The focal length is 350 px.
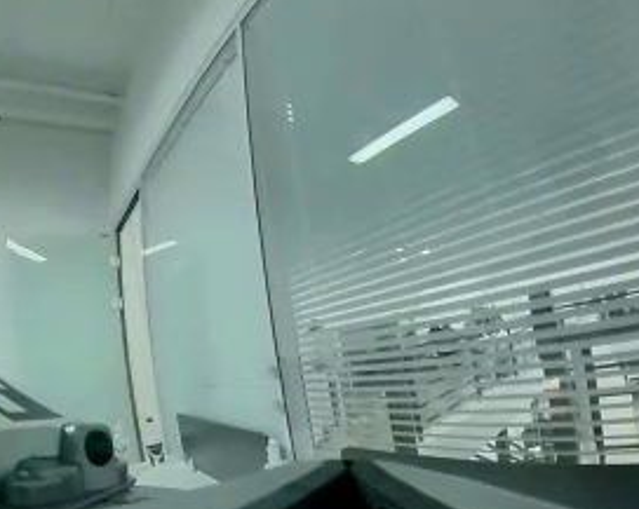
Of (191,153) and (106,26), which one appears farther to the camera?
(106,26)

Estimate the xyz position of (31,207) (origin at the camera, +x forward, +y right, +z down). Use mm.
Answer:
(2188, -2052, -359)

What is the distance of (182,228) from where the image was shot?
4.561 ft

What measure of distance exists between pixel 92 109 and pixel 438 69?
9.521 ft

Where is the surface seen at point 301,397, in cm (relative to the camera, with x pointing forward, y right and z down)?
(79.3, -4.5, 33.6)

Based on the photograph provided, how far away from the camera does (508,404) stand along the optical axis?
0.45 m

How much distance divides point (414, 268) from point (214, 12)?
52.56 inches

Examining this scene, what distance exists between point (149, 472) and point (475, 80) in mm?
1806

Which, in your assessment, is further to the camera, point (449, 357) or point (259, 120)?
point (259, 120)

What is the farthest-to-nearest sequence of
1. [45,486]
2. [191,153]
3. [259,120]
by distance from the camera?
1. [191,153]
2. [259,120]
3. [45,486]

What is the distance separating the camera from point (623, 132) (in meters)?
0.35

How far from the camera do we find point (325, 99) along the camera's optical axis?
0.79 metres

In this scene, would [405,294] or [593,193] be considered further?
[405,294]

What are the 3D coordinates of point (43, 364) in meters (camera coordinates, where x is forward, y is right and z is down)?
(1.938, -1.795, 0.677)

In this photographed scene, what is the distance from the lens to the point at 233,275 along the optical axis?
1041 millimetres

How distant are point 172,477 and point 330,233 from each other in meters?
1.23

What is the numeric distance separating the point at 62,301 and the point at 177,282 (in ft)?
4.53

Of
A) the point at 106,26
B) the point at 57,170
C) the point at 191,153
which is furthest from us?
the point at 57,170

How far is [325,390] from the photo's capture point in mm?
737

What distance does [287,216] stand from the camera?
863 millimetres

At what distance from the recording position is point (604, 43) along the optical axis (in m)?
0.36

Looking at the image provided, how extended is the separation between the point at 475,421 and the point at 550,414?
0.387 ft

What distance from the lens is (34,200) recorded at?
221.3 cm
